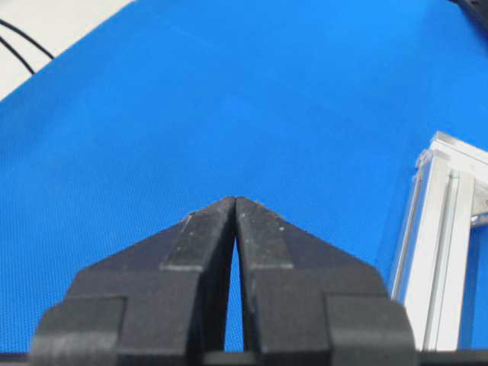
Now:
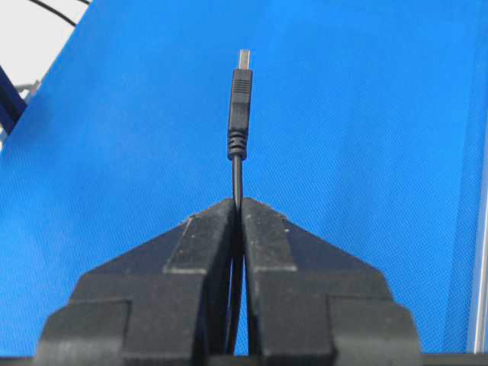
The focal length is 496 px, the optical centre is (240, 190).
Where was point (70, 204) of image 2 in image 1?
out of view
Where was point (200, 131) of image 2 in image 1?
[128, 207]
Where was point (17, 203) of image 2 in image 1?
out of view
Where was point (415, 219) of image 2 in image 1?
hidden
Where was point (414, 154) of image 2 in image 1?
hidden
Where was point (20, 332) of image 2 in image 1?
out of view
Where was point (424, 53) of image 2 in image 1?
[350, 188]
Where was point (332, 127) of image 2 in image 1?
hidden
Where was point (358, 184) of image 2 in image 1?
hidden
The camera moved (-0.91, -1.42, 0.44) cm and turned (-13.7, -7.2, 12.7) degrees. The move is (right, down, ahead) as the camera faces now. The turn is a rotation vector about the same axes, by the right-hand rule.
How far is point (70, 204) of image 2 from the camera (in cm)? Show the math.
In image 1: out of view, so can't triangulate
Estimated depth ~ 25.2 cm
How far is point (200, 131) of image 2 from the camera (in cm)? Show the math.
In image 1: (128, 207)
Lens distortion: small
Without the rotation = (128, 207) rotated by (13.7, 7.2, -12.7) degrees = (184, 106)
Disparity in y = 106 - 131 = -25 px
Pixels from centre = 106 - 190 = -84 px
Depth = (focal length * move down - pixels from centre * move ahead) / disparity = (496 * (-1.42) - (-84) * 0.44) / (-25) = (-704.32 - (-36.96)) / (-25) = -667.36 / (-25) = 26.7 cm
